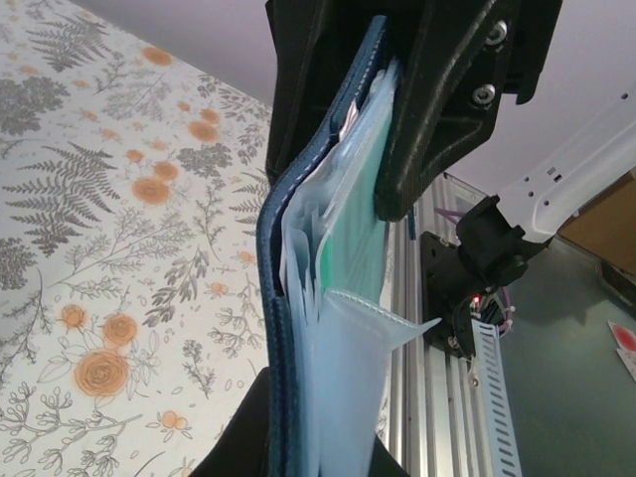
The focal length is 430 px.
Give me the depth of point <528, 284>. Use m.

0.714 meters

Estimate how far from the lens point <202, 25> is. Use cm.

70.0 centimeters

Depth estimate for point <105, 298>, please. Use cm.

37.1 centimeters

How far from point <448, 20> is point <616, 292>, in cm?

89.8 centimeters

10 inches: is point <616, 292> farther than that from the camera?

Yes

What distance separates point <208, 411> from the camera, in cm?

35.4 centimeters

